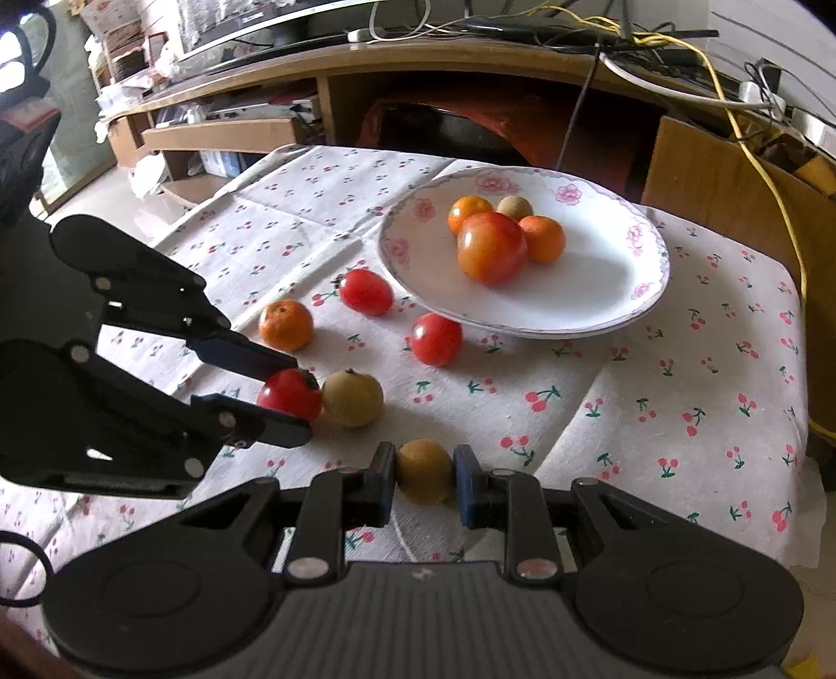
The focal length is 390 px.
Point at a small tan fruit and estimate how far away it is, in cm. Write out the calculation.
Position in the image: (425, 470)
Edge pixels: (420, 438), (428, 505)
Size in the image = sqrt((428 - 420)^2 + (505 - 438)^2) = 67 px
Actual size ≈ 2.6 cm
Distance = focal length * actual size / size in the image = 390 * 2.6 / 67 = 15.1 cm
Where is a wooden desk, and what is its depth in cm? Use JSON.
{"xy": [471, 68], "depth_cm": 30.6}
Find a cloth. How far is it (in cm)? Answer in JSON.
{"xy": [653, 376], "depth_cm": 18.3}
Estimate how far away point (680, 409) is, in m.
0.17
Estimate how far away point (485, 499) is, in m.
0.10
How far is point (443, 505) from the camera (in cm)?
15.8
